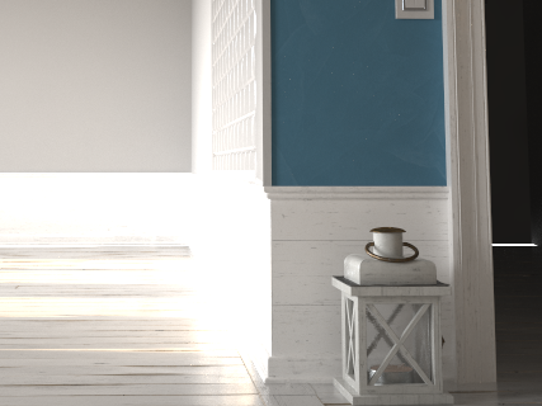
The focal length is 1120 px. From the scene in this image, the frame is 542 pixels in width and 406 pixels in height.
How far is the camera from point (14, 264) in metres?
7.57

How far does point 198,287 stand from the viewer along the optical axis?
6.26 metres

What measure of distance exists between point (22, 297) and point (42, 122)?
3.89 m

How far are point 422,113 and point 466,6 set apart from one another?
0.37m

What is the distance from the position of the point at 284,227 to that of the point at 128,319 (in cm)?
160

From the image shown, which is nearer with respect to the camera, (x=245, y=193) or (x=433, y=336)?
(x=433, y=336)

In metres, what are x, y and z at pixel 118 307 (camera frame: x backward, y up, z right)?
(-5.35, -0.48, -0.71)

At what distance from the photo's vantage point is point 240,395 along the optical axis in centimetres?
340

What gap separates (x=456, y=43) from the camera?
3.56 m

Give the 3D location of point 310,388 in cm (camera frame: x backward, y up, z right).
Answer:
(-348, -54, 11)

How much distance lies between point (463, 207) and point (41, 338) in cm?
177

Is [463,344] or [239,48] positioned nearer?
[463,344]

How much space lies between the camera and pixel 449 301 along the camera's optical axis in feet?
11.9

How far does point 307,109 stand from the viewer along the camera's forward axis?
3.57 meters

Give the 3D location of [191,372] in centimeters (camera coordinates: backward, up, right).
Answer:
(-375, -54, -26)

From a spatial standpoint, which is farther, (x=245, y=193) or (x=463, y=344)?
(x=245, y=193)

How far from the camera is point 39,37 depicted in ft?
30.7

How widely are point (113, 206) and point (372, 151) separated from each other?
6094mm

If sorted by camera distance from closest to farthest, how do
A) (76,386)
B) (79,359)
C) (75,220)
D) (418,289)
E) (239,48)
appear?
(418,289) < (76,386) < (79,359) < (239,48) < (75,220)

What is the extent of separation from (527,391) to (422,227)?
56 centimetres

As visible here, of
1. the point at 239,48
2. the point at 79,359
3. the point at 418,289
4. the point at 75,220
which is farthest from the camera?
the point at 75,220

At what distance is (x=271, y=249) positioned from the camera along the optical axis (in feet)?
11.7

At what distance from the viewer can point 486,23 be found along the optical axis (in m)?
9.77
